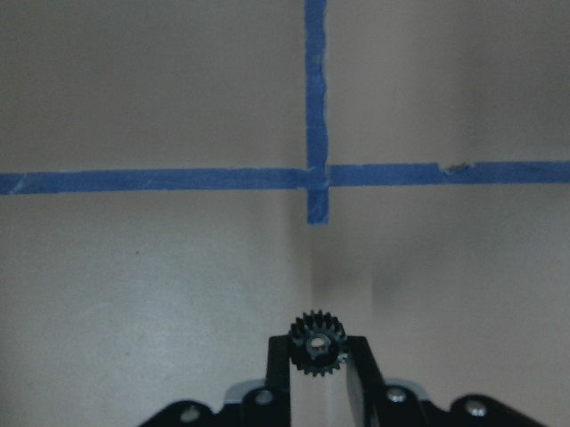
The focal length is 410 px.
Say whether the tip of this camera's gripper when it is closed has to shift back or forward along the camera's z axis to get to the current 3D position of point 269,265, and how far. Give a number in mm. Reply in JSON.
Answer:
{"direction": "forward", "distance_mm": 34}

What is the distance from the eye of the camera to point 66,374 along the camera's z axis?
20.2cm

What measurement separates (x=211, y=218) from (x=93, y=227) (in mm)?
56

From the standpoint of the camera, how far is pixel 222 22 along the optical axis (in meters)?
0.185

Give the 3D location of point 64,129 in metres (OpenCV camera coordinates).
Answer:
(-0.103, -0.039, 0.191)

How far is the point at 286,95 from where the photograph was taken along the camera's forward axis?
18.7cm

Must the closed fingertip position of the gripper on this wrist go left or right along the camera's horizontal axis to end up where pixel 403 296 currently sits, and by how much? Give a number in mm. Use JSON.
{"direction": "right", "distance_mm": 43}

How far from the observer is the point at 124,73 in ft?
0.617

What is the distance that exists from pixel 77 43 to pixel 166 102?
48 millimetres

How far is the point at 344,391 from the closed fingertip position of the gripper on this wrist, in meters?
0.051

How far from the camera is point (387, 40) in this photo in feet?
0.603

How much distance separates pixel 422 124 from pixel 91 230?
0.527 feet

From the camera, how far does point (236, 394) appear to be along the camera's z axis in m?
0.122

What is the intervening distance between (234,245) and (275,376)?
0.079 m

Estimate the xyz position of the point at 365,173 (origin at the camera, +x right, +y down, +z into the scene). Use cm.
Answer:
(3.6, -1.9, 18.9)

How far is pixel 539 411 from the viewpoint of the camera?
0.099 metres

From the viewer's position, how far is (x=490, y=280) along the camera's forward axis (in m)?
0.192

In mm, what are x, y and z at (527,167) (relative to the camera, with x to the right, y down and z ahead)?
(109, -21, 187)

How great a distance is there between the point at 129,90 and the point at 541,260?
205mm

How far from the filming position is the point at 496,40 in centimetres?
18.3

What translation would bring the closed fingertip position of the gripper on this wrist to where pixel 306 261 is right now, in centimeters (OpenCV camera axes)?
(-0.2, -3.5, 3.3)

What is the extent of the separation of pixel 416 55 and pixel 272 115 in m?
0.069
